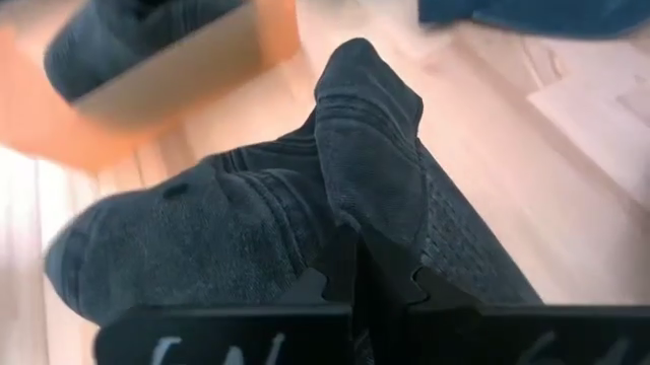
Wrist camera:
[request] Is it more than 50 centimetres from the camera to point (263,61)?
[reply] no
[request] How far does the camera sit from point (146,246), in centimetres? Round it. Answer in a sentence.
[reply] Along the camera's viewing axis, point (146,246) is 13 centimetres out.
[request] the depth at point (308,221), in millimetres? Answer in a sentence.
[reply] From where the picture was taken, point (308,221) is about 124 millimetres away.
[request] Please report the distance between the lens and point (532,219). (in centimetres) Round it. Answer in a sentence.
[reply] The camera sees point (532,219) at a depth of 21 centimetres.
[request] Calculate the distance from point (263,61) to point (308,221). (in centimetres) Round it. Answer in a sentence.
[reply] Between point (263,61) and point (308,221), the distance is 21 centimetres.
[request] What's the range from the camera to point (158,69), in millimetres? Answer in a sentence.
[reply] Point (158,69) sits 244 millimetres from the camera.
